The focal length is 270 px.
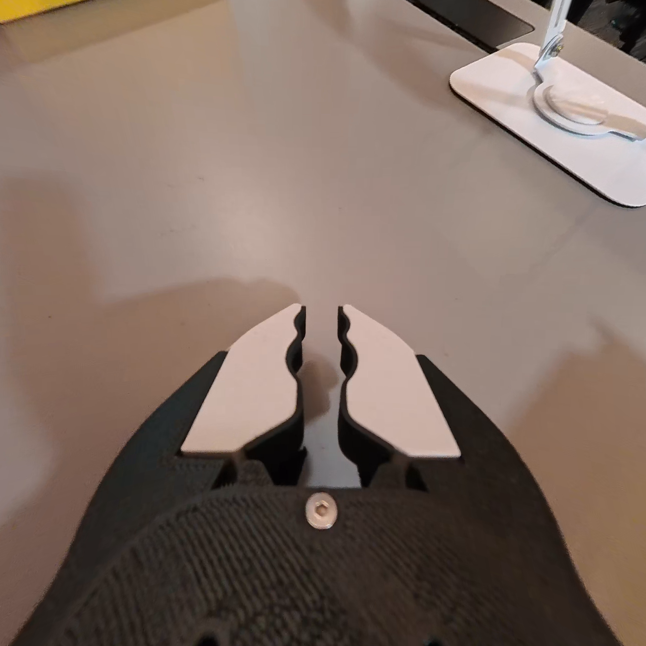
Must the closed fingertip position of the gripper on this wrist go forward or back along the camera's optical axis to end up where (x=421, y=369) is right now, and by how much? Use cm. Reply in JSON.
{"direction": "back", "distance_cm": 5.6}

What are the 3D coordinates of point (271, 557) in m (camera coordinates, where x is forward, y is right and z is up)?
(0.044, -0.008, -0.038)

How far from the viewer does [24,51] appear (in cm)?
24.9

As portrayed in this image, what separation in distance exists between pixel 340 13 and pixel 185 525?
1.632 ft

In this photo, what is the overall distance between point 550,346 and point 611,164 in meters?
0.215

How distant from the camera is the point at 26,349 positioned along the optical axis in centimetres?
15.1

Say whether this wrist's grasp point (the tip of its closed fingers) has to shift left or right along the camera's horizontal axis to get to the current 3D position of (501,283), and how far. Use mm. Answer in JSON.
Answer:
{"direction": "right", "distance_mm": 130}

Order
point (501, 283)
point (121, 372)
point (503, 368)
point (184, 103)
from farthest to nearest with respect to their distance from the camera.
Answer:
point (184, 103) → point (501, 283) → point (503, 368) → point (121, 372)

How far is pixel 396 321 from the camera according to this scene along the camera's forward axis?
178 millimetres

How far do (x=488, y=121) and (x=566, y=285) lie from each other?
18.7 centimetres

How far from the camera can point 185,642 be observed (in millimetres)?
37

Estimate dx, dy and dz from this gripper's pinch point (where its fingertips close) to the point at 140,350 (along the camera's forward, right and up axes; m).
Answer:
(0.011, -0.105, -0.023)

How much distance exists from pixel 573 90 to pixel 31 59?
1.727 ft

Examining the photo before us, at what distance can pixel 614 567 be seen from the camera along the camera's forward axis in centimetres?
13.6

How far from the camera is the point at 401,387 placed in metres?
0.083

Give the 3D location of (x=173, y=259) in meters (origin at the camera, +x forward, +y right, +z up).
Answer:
(0.181, -0.100, 0.042)

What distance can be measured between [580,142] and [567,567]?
0.370 m

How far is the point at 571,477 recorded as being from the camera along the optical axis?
150 millimetres

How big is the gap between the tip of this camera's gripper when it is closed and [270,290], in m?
0.050

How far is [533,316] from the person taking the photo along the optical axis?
7.41 inches

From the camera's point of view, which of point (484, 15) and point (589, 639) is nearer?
point (589, 639)

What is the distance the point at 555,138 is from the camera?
0.859 feet

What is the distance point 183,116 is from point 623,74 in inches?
20.03

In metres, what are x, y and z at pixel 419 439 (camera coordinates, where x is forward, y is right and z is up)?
(0.068, 0.024, -0.029)

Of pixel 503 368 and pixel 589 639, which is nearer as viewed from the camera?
pixel 589 639

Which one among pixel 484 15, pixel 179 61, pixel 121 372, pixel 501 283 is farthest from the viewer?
pixel 484 15

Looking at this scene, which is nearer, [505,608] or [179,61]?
[505,608]
